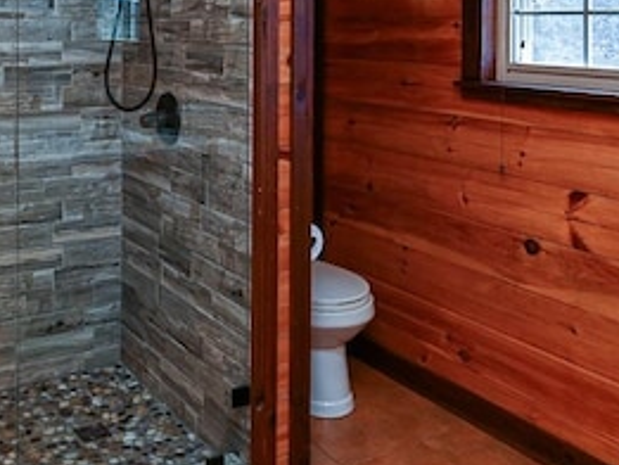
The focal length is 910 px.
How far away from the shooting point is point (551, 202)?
2830mm

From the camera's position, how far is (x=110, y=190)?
3.39m

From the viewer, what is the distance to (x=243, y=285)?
265 centimetres

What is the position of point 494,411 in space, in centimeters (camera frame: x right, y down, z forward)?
(61, 59, 312)

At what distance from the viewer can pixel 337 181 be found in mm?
3791

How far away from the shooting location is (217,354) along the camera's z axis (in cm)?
284

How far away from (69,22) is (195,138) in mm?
713

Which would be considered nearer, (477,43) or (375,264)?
(477,43)

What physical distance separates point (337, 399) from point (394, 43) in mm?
1315

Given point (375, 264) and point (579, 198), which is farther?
point (375, 264)

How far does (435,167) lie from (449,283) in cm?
41

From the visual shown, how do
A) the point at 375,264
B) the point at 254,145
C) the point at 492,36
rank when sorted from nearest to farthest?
1. the point at 254,145
2. the point at 492,36
3. the point at 375,264

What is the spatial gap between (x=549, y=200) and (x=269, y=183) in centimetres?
91

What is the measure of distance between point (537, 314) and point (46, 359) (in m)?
1.77

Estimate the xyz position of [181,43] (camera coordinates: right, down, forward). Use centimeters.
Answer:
(-42, -62, 294)

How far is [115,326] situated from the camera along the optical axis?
3.45 meters

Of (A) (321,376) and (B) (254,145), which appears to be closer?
(B) (254,145)

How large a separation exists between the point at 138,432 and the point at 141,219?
0.77 metres

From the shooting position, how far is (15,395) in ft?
10.7

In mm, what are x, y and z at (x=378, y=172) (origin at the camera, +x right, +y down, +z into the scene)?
(263, -237, 3545)

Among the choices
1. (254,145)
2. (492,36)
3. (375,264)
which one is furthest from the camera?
(375,264)

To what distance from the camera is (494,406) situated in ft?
10.2

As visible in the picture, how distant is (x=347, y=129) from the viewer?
12.1ft
